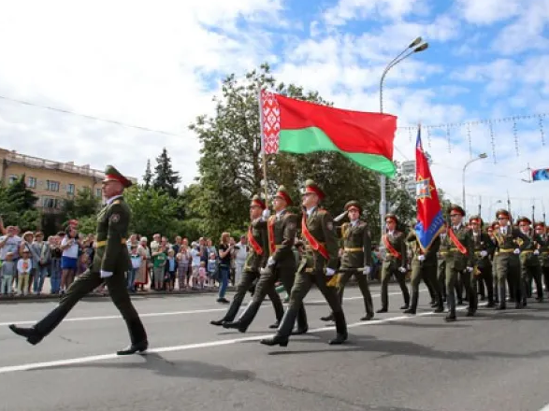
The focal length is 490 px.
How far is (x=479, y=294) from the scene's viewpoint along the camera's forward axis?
13.2 metres

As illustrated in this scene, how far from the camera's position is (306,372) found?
4528mm

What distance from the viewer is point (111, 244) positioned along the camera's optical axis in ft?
17.5

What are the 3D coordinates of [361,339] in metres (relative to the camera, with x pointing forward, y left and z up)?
(6.31, -1.14, -1.76)

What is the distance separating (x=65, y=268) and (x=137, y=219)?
35813 mm

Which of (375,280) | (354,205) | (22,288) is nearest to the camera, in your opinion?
(354,205)

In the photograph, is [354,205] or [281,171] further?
[281,171]

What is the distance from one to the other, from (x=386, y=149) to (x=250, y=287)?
14.5 ft

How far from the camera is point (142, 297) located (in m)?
13.7

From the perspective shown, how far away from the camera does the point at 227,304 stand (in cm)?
1088

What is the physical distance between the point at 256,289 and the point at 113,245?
1.83 meters

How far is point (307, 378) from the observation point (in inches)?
169

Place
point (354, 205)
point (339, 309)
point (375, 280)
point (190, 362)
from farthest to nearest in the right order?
point (375, 280), point (354, 205), point (339, 309), point (190, 362)

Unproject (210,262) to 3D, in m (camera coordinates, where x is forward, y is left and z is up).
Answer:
(17.83, 2.27, -2.04)

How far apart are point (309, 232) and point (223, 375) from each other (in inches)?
94.9

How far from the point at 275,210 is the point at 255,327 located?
1925 millimetres

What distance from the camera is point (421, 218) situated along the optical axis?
920cm

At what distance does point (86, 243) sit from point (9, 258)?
2.13 metres

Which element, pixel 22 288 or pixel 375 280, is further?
pixel 375 280

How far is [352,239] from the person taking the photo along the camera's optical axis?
874 cm

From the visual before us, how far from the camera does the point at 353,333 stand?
22.3 ft

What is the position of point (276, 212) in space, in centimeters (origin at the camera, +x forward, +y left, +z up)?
(666, -3, -9)

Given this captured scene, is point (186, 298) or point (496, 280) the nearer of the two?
point (496, 280)
